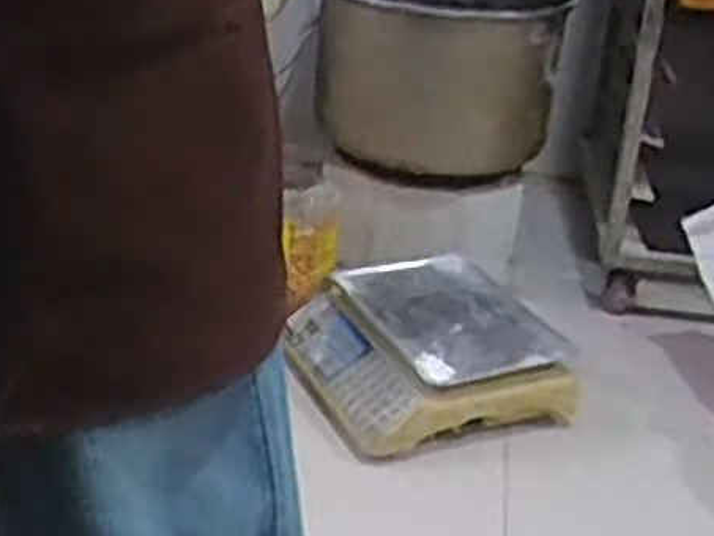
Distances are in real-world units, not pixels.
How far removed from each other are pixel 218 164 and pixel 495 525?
964 mm

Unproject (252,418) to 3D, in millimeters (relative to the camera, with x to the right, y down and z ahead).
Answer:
(-65, 93, 722)

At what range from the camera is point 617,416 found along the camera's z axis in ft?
5.367

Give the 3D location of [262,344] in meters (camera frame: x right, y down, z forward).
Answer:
(-0.059, 0.047, 0.719)

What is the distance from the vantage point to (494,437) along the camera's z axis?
163.8cm

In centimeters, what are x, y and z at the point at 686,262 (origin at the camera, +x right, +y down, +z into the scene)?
(51.3, -0.9, 184.6)

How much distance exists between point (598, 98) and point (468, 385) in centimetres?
89.9

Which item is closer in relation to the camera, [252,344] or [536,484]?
[252,344]

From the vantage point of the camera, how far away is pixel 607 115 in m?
2.314

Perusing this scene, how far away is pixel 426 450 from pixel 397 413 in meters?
0.062

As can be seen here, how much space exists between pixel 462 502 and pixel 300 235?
19.53 inches

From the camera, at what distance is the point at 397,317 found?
5.882ft

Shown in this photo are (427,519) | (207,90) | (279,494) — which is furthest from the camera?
(427,519)

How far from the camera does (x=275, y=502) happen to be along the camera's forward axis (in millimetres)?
745

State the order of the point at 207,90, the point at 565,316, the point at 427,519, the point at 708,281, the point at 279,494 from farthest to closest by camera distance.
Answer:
the point at 565,316, the point at 708,281, the point at 427,519, the point at 279,494, the point at 207,90

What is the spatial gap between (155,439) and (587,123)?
1771 mm

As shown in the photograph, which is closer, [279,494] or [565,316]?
[279,494]

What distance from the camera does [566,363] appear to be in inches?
66.56

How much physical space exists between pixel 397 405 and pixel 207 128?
0.980 m

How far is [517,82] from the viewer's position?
72.90 inches

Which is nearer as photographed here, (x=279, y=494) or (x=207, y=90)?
(x=207, y=90)

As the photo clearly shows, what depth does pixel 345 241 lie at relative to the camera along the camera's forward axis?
1.970 m

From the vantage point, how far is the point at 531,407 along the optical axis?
1672mm
